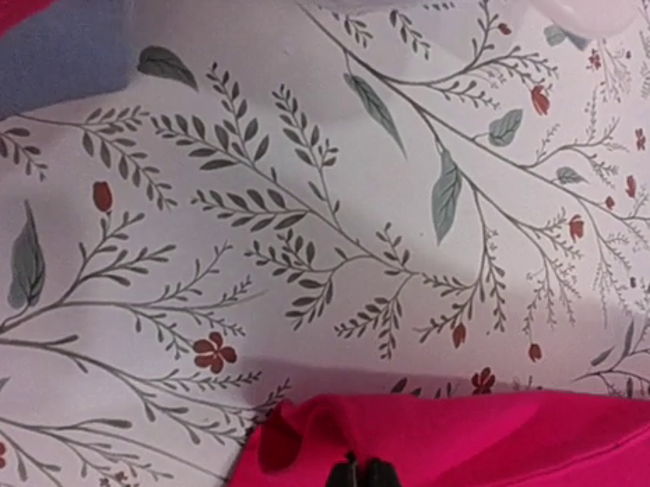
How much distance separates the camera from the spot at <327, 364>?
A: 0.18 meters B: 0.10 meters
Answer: A
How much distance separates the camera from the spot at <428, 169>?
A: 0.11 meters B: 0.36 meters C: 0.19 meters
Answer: C
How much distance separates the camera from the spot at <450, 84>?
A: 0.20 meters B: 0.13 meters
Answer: A
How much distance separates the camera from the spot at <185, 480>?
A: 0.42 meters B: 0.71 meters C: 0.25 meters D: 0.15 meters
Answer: D
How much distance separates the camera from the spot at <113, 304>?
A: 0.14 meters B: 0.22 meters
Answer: A
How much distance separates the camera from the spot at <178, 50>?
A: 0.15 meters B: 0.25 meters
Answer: A
